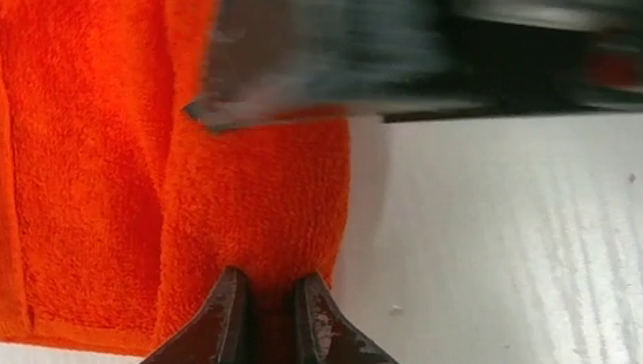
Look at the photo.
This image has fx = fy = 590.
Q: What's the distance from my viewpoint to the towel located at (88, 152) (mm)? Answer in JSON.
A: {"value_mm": 165}
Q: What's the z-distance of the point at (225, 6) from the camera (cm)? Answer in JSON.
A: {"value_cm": 10.5}
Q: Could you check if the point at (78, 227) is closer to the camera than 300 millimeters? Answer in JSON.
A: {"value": true}
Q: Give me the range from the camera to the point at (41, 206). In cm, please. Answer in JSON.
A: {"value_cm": 16.7}
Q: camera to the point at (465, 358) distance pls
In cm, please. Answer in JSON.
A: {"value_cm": 16.2}
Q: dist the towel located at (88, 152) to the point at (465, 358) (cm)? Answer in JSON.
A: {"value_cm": 12.0}
